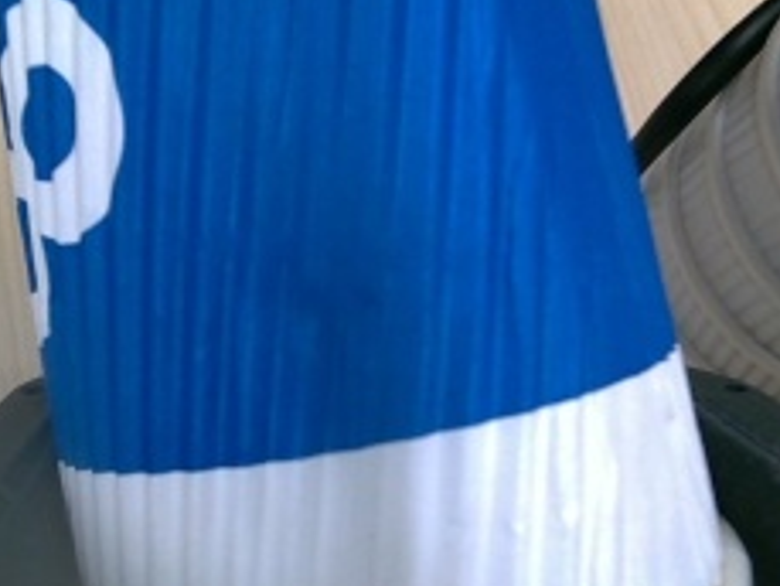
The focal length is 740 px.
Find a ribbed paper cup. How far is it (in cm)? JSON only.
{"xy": [413, 577], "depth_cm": 5.3}
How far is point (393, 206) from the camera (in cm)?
4.8
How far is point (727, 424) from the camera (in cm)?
7.7
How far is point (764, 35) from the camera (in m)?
0.13
